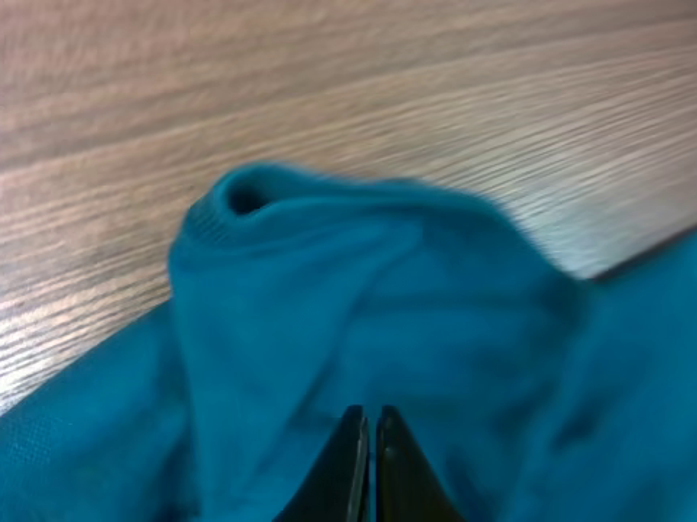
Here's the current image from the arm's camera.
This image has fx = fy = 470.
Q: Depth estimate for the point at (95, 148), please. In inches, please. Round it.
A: Looks like 6 inches.
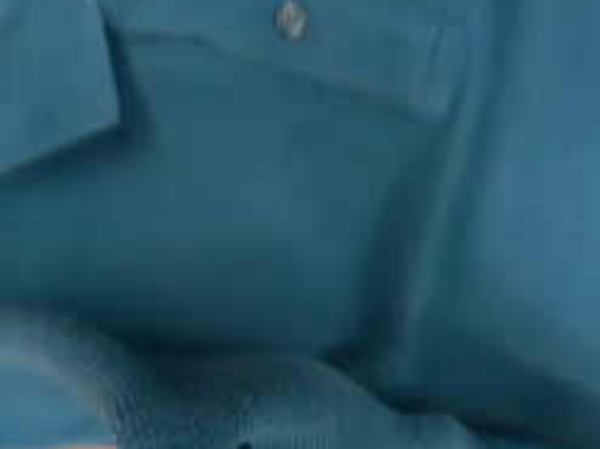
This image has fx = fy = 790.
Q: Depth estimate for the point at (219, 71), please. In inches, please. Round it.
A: Looks like 10 inches.
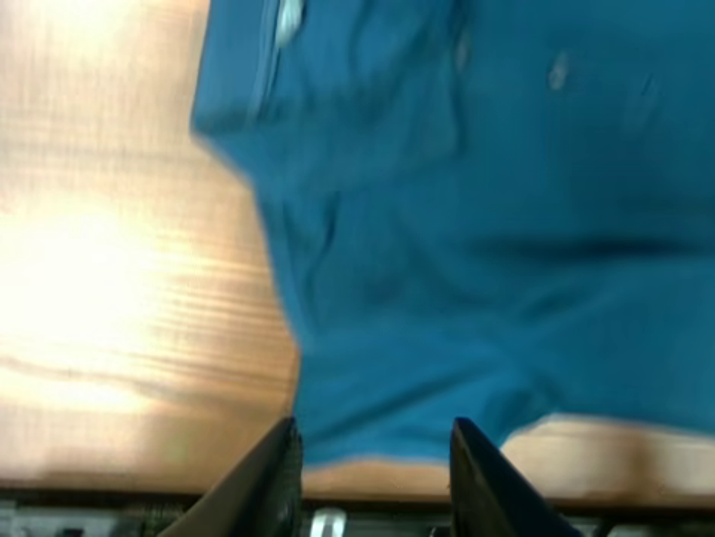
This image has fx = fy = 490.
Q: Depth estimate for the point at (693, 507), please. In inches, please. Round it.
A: Looks like 18 inches.
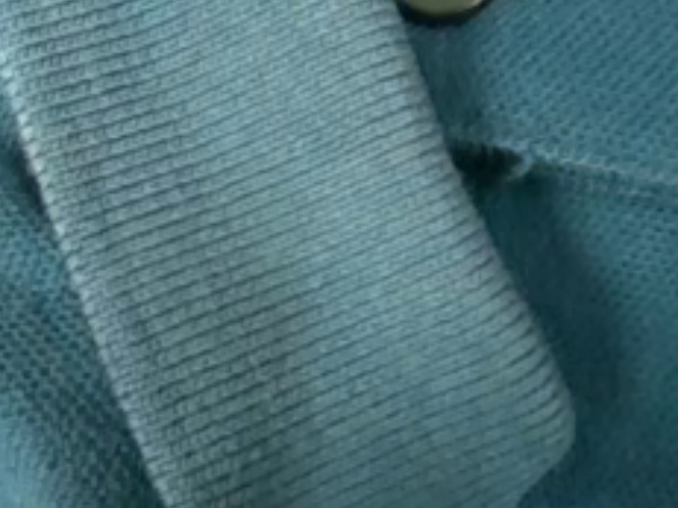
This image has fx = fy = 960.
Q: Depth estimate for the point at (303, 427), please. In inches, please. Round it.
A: Looks like 3 inches.
